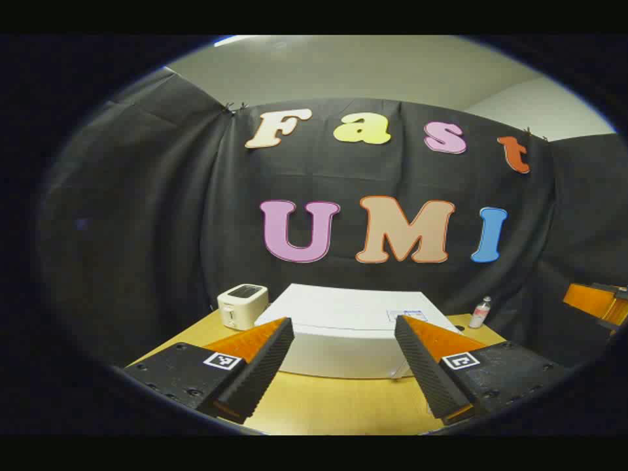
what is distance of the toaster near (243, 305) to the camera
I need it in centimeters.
Around 61.2 centimeters.

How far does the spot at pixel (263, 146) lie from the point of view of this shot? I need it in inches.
Around 32.5 inches.

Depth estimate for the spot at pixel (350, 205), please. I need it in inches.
Around 29.8 inches.

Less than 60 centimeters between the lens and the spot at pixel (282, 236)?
No.

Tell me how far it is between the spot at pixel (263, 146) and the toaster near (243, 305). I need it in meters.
Around 0.725 meters.

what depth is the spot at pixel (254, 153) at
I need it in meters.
Around 0.834 meters.

